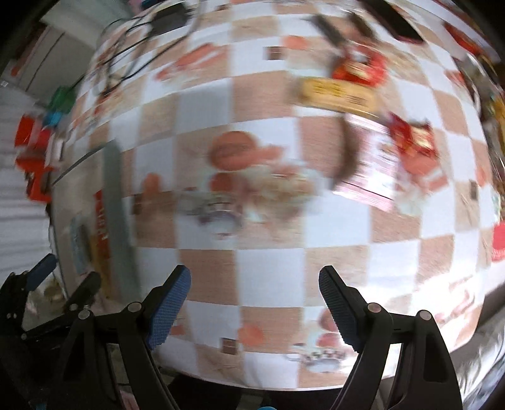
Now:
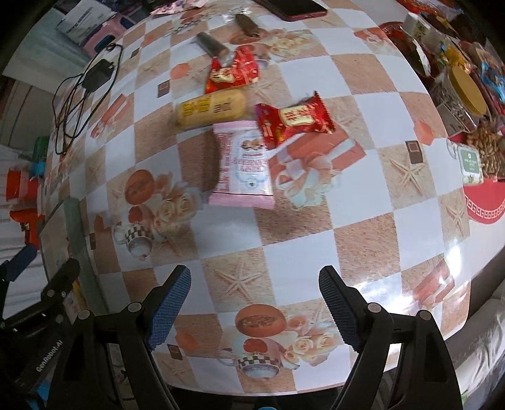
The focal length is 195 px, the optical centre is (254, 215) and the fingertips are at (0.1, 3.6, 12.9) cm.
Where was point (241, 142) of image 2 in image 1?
[377, 143]
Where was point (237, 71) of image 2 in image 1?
[373, 72]
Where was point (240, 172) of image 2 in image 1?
[375, 171]
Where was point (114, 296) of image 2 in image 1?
[156, 277]
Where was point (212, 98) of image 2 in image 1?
[349, 88]
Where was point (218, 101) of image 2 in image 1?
[354, 93]
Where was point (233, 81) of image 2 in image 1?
[367, 80]
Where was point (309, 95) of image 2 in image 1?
[421, 120]
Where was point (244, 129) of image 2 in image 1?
[378, 131]
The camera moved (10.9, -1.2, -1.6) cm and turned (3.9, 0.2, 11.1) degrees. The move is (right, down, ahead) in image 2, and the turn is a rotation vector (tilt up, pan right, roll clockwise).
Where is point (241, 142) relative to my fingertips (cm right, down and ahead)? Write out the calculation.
Match in image 1: (377, 143)
Lens distortion: too large to triangulate
Depth by eye ≈ 16.5 cm
Right of the camera ≈ -1.1 cm
Down from the camera ≈ -6.4 cm
From the fingertips = (right, down, depth) - fingertips = (-1.1, -6.4, 16.5) - (0.1, 3.6, 12.9) = (-1.2, -10.0, 3.6) cm
Would closing now pinch that exact spot? no
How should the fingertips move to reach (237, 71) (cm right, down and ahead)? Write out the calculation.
Match in image 1: (373, 72)
Lens distortion: too large to triangulate
Depth by eye ≈ 16.0 cm
Right of the camera ≈ -1.7 cm
Down from the camera ≈ -14.8 cm
From the fingertips = (right, down, depth) - fingertips = (-1.7, -14.8, 16.0) - (0.1, 3.6, 12.9) = (-1.8, -18.4, 3.1) cm
Would closing now pinch that exact spot? no
